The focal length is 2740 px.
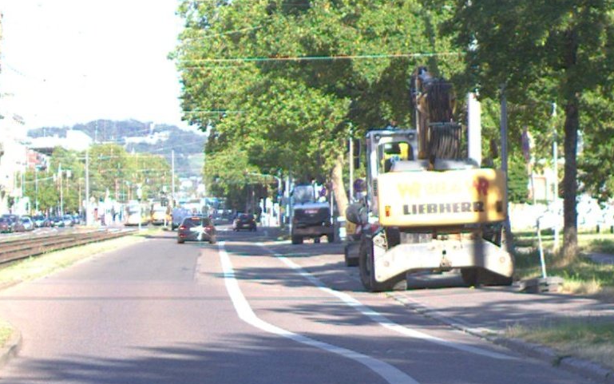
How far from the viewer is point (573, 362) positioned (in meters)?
27.6

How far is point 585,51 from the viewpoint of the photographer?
192ft

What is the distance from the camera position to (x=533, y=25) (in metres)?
60.5

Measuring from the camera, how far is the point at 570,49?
58.8 metres

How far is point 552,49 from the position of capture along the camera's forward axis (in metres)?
58.5
